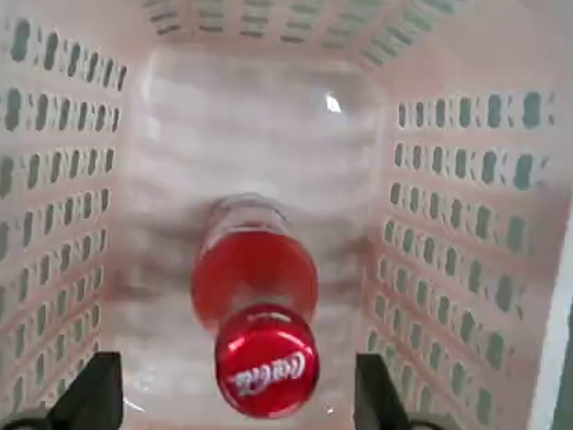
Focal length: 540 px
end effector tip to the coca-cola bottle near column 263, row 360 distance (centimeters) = 1.9
